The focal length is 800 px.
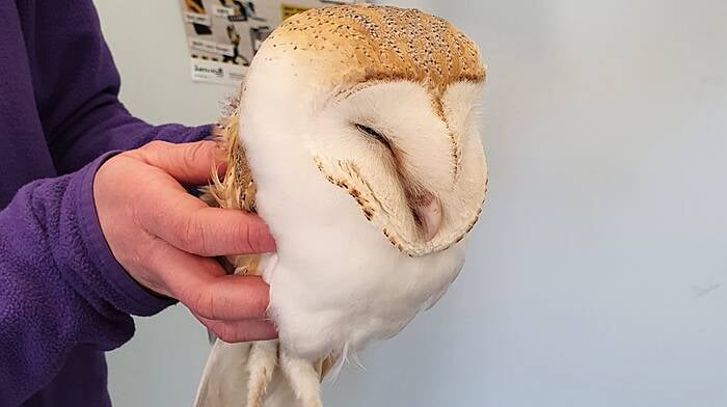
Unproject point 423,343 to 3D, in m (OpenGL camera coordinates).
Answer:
(0.08, -0.19, -1.09)

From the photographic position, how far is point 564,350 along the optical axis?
3.29 ft

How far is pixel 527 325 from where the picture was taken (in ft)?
3.33

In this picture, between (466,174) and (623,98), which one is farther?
(623,98)

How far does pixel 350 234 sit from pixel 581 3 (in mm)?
575

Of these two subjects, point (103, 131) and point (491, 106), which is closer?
point (103, 131)

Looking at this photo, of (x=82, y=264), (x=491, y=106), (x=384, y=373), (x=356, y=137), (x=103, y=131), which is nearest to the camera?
(x=356, y=137)

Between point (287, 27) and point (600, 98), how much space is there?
56cm

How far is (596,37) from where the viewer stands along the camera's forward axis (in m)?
0.90

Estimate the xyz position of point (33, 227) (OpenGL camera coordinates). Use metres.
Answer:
(-0.23, -0.02, -0.55)

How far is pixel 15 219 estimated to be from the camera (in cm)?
56

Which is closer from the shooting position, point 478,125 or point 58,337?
point 478,125

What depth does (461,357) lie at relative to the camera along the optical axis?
1.08 meters

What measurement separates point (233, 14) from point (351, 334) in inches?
26.7

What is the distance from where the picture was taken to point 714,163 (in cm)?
88

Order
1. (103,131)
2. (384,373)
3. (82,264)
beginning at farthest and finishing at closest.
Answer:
(384,373)
(103,131)
(82,264)

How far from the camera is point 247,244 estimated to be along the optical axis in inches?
18.3

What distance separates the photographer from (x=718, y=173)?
880 millimetres

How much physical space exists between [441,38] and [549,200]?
553 mm

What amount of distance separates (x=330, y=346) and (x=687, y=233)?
583 millimetres

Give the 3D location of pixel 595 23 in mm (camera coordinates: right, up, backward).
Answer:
(262, 203, -896)

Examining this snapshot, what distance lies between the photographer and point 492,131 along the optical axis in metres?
0.95

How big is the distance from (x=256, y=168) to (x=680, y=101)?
1.97 ft
